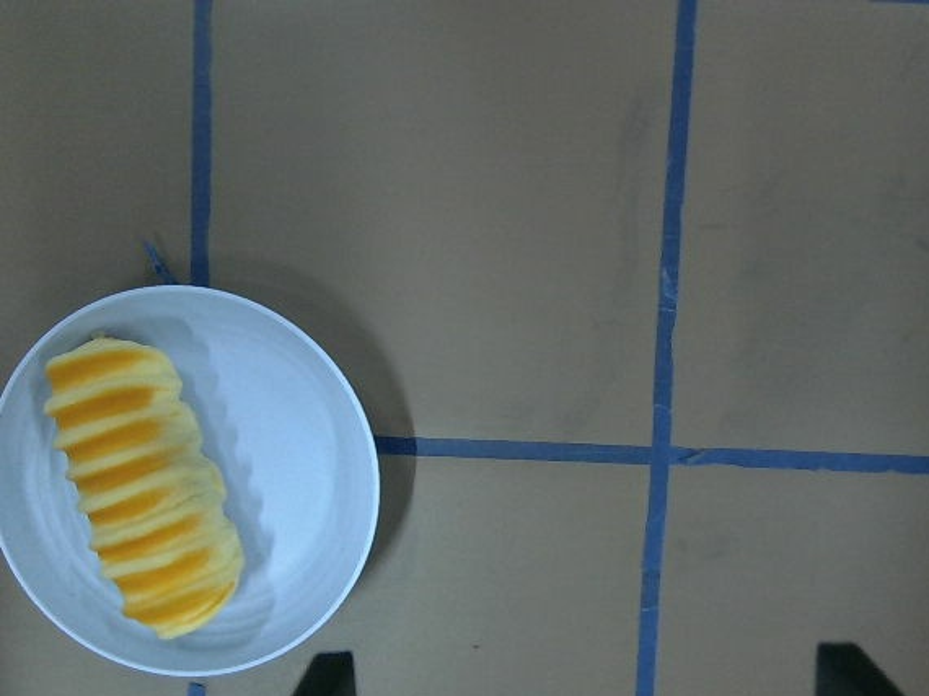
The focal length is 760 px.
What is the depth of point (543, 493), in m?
0.406
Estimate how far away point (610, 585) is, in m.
0.410
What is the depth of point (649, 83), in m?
0.383
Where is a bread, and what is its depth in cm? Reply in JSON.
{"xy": [145, 484], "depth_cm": 36.5}
